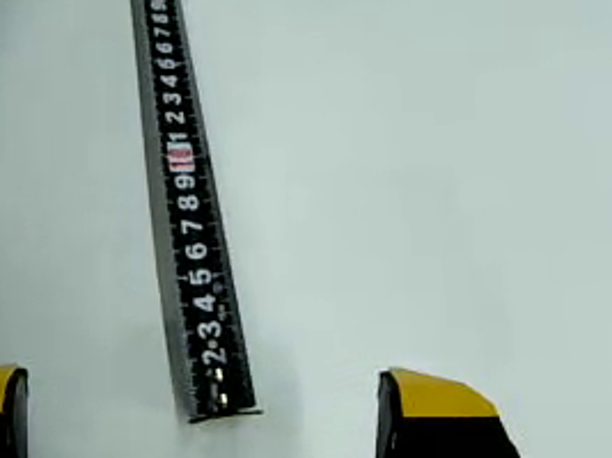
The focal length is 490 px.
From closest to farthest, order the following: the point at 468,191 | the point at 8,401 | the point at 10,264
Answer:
the point at 8,401, the point at 10,264, the point at 468,191

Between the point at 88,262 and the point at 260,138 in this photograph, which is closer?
the point at 88,262

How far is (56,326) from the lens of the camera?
0.17 meters

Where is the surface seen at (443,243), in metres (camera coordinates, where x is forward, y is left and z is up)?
(0.214, -0.062, -0.008)

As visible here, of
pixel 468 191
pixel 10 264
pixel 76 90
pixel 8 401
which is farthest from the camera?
pixel 468 191

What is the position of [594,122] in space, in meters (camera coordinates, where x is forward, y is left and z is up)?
(0.262, -0.185, 0.055)

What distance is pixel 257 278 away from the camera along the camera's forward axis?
0.629 ft

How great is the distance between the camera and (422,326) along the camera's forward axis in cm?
20.1

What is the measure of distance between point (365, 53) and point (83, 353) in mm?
194

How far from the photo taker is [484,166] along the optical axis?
9.14 inches

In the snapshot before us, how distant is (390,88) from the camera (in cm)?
23.5

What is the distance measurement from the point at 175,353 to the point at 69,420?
4.9 cm

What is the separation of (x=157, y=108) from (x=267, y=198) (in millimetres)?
61

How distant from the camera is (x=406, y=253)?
209 mm

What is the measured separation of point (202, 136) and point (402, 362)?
0.417 feet

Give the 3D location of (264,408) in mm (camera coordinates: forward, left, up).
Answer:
(177, 13, -69)

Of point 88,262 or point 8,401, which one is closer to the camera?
point 8,401

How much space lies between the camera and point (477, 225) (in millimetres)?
221

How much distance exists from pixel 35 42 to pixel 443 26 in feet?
0.74

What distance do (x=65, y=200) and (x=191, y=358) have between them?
0.277 ft

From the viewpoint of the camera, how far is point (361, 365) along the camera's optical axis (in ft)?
0.62

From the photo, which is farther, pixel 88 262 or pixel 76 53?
pixel 76 53

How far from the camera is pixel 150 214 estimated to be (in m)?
0.19
